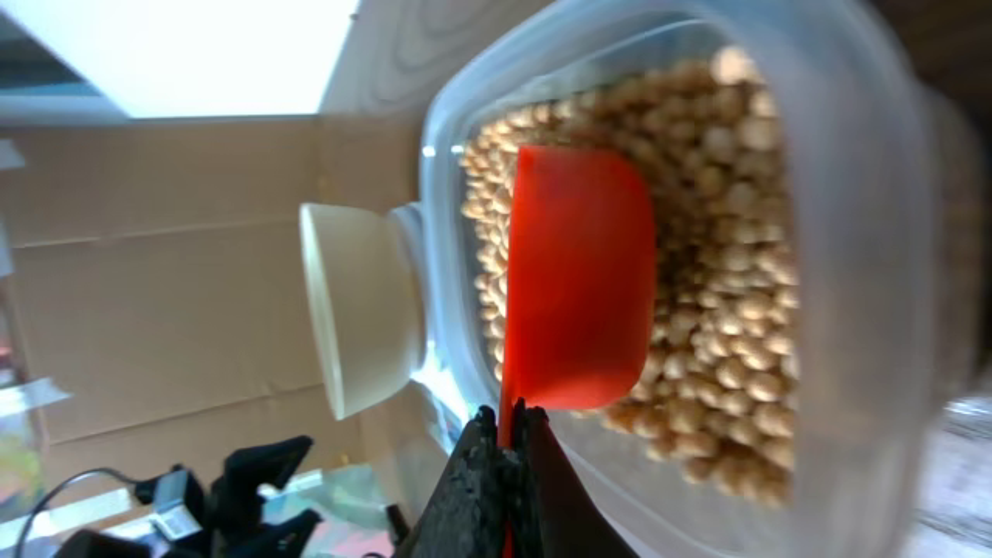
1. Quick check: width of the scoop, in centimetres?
3.0cm.
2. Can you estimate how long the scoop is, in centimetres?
5.7cm.
